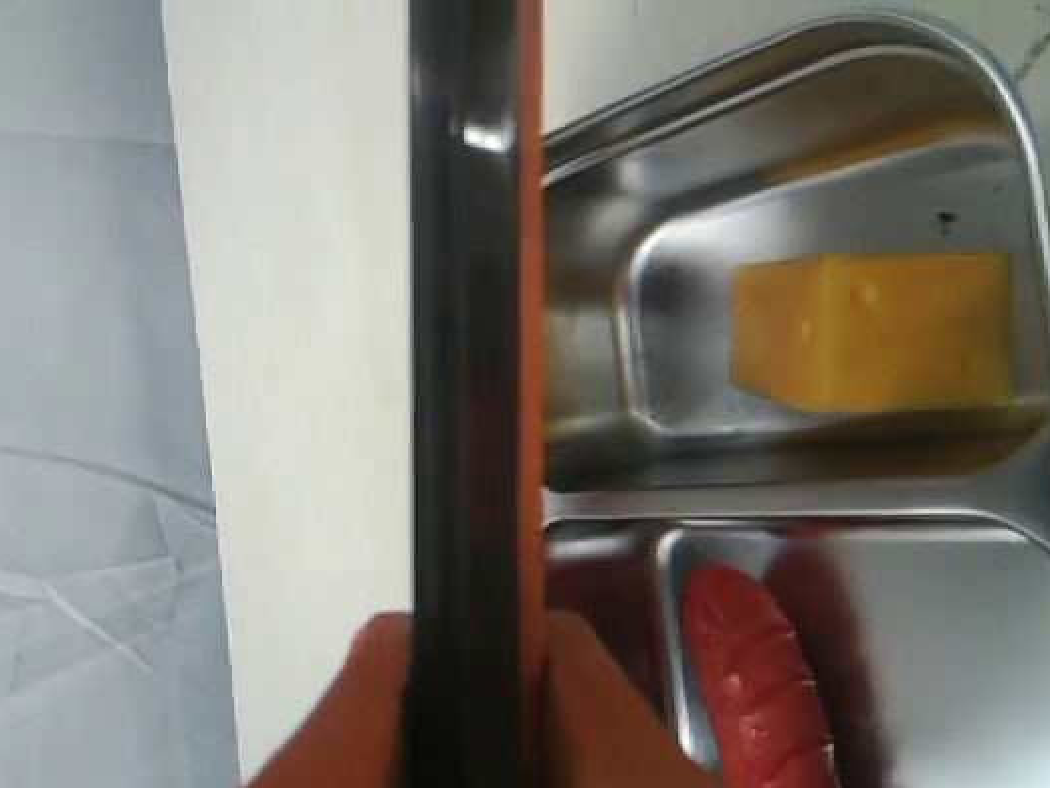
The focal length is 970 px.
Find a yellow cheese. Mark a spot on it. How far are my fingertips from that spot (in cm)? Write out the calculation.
Where the fingertips would meet: pixel (480, 690), depth ~ 12.0 cm
Yellow cheese: pixel (837, 335), depth ~ 20.1 cm
Forward = object depth - fingertip depth = 20.1 - 12.0 = 8.1 cm
Right of the fingertips ~ 7.4 cm
Down from the fingertips ~ -5.1 cm
Distance = sqrt(forward**2 + right**2 + down**2) = sqrt(8.1**2 + 7.4**2 + (-5.1)**2) = 12.1 cm
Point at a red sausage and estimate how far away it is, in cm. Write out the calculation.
Location: (757, 682)
Edge pixels: (714, 732), (819, 702)
Apparent span = sqrt((819 - 714)**2 + (732 - 702)**2) = 109 px
Actual span ~ 2.7 cm
Depth = focal length * actual span / apparent span = 970 * 2.7 / 109 = 24.0 cm
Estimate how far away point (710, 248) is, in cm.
27.2
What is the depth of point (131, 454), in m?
0.532
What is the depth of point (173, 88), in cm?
51.2
